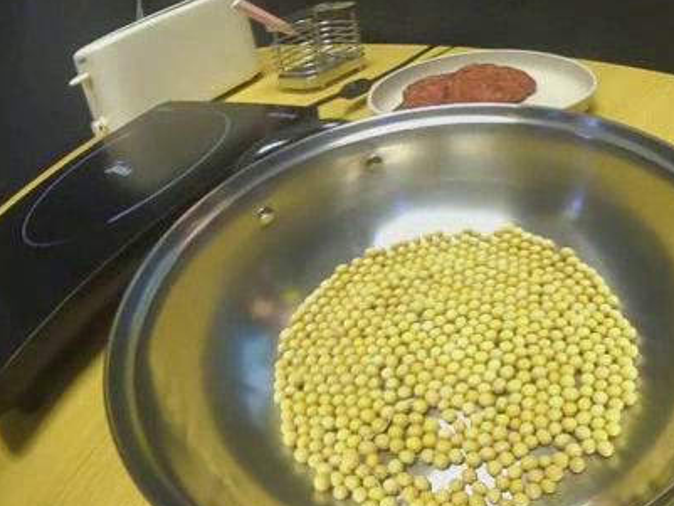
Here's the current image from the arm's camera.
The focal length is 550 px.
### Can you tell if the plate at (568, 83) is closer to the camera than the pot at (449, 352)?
nope

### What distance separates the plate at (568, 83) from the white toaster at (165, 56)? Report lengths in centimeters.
Estimated: 46.6 cm.

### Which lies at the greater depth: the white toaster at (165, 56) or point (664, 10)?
The white toaster at (165, 56) is the more distant one.

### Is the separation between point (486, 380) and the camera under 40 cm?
yep

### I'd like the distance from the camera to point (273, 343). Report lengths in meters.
Somewhere near 0.260 m.

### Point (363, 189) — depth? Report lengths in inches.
About 11.7 in.

